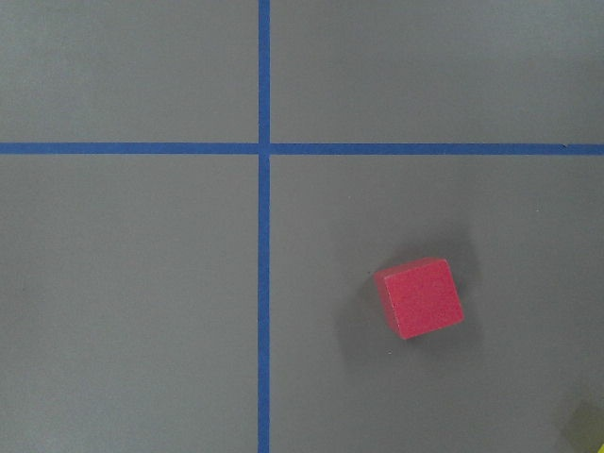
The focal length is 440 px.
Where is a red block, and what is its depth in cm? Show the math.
Position in the image: (418, 293)
Opposite edges: (408, 263), (429, 330)
Apparent size = sqrt((429 - 408)^2 + (330 - 263)^2) = 70 px
Actual size: about 5.3 cm
Depth = focal length * actual size / apparent size = 440 * 5.3 / 70 = 33.3 cm
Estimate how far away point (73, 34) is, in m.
0.39
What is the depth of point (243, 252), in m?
0.38
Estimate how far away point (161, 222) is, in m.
0.38
